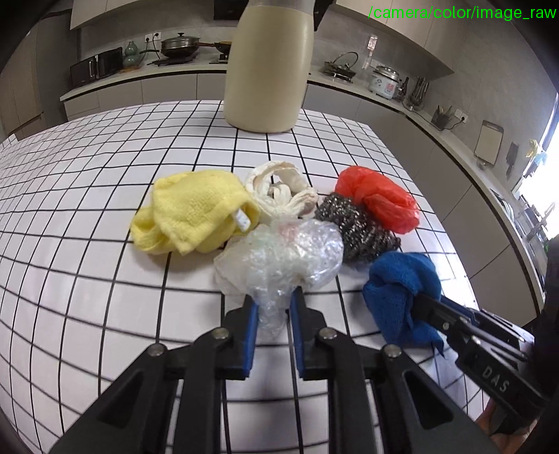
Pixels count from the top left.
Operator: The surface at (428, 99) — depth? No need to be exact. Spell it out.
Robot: One hundred forty-three centimetres
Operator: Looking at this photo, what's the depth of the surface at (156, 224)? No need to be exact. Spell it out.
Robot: Twelve centimetres
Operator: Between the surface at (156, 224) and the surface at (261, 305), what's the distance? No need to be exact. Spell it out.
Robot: Eight centimetres
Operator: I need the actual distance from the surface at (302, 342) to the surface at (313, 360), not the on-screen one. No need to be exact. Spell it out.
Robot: One centimetre
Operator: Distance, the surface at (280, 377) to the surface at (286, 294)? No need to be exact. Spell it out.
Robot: Six centimetres
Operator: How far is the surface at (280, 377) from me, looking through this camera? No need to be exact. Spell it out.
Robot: Twelve centimetres
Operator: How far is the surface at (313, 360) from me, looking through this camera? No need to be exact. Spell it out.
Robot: Seven centimetres
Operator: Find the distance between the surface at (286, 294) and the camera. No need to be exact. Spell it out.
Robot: Eleven centimetres
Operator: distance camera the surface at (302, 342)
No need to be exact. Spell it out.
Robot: Eight centimetres
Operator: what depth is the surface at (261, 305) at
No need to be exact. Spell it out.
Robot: Eleven centimetres
